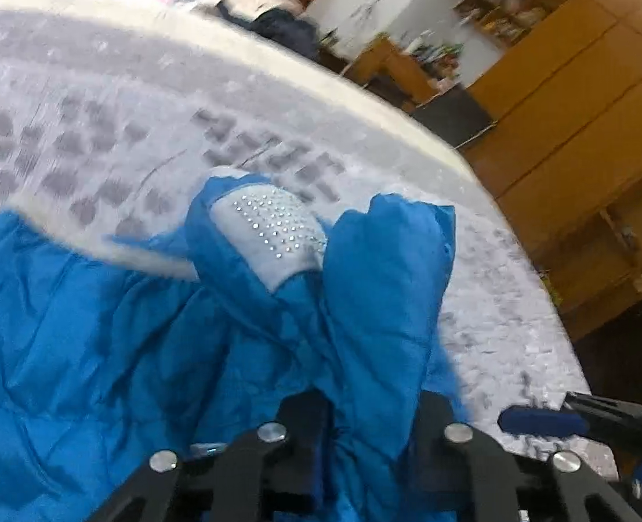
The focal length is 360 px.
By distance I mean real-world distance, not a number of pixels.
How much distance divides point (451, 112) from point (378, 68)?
101.8cm

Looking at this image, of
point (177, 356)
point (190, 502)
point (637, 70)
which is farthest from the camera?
point (637, 70)

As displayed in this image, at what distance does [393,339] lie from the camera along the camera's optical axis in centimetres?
9.2

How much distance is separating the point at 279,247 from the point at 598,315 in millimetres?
2138

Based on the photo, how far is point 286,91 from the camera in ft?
1.49

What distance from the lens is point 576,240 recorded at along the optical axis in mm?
1487

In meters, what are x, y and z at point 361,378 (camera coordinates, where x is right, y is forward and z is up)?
(0.011, 0.094, -0.032)

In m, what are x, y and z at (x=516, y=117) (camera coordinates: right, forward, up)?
(1.021, 1.589, 0.796)

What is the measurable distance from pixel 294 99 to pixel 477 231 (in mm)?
392

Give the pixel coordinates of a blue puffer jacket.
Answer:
(73,363)

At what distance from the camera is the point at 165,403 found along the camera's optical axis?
144mm

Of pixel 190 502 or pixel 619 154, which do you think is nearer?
pixel 190 502

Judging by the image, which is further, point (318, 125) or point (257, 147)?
point (318, 125)

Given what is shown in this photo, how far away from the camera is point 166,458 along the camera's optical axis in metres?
0.07

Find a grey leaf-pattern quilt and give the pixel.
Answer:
[44,119]

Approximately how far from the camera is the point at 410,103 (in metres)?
2.09

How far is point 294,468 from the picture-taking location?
0.231 feet

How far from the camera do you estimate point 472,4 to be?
7.743ft

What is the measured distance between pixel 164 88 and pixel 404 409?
35.4cm
